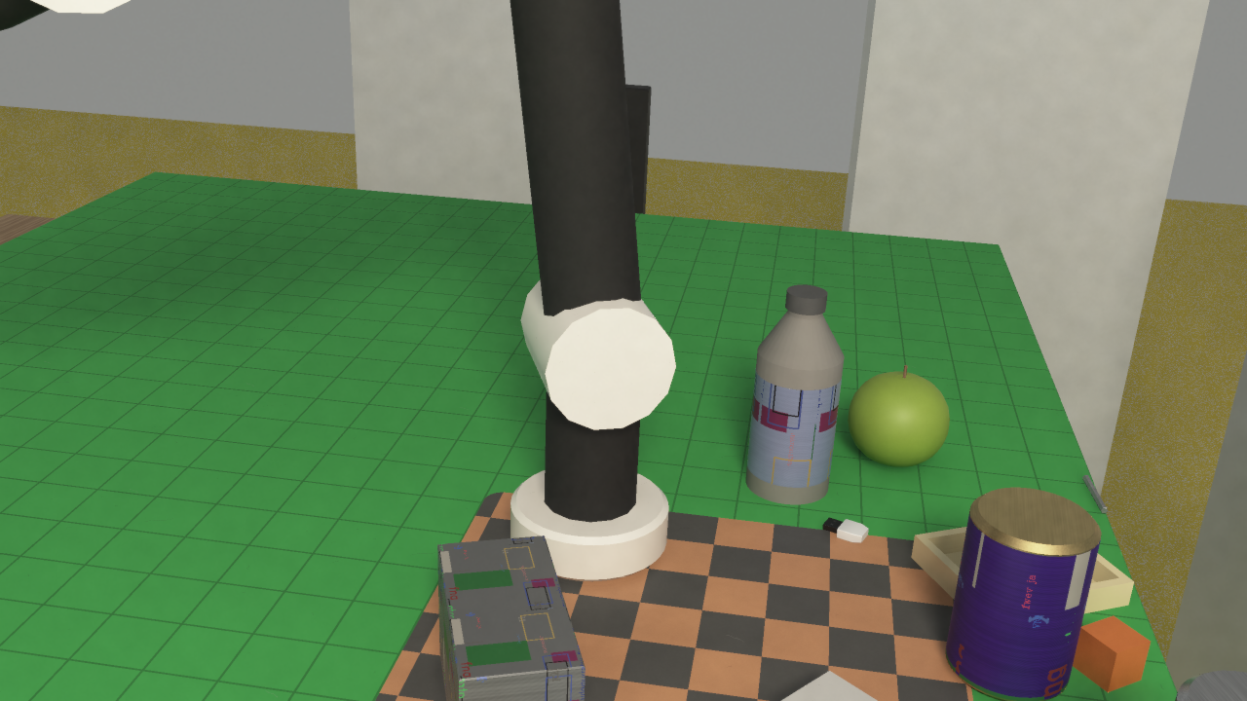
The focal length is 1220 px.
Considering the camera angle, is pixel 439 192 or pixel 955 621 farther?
pixel 439 192

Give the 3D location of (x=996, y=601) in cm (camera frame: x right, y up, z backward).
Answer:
(21.5, -14.5, -70.4)

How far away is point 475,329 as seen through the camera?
1236mm

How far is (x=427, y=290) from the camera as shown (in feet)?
4.38

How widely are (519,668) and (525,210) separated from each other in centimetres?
108.0

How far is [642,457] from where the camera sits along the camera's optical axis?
99.6 cm

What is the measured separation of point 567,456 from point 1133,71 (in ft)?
5.60

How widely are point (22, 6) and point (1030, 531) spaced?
23.52 inches

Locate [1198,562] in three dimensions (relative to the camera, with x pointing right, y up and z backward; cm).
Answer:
(79.7, -29.3, -168.8)

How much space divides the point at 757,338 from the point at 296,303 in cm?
48.4

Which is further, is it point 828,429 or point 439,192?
point 439,192

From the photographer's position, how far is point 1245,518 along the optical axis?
1537mm

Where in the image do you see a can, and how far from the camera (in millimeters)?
(1021, 593), 694 millimeters

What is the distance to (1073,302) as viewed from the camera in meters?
2.30

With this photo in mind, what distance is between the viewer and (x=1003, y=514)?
0.71m

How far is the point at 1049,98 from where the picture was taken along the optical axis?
217.2 centimetres

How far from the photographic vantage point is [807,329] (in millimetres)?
895

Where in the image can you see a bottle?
[795,403]

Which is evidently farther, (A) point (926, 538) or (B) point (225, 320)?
(B) point (225, 320)
